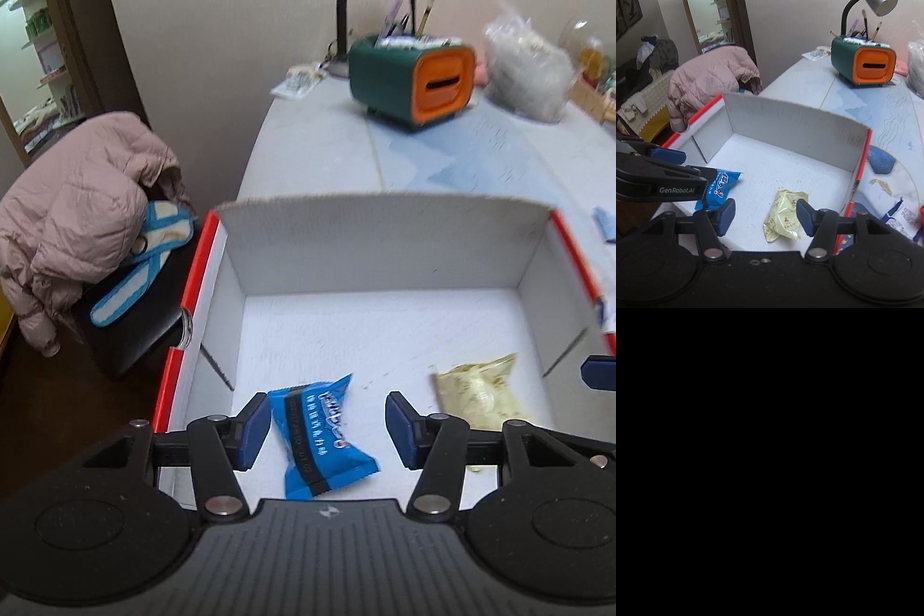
The blue packet at pixel (321, 439) is at a depth of 22.3 cm.
From the viewpoint of this photo, the pale yellow packet at pixel (477, 391) is 22.2 cm away.
The vector from the pale yellow packet at pixel (477, 391) to the white box at pixel (380, 247) has a length of 14.0 cm.
In camera coordinates, the white box at pixel (380, 247) has a depth of 28.8 cm.
In the depth comparison of point (486, 402) and point (109, 265), the closer one is point (486, 402).
The estimated distance from point (505, 87) to point (441, 174) is 35.3 cm.
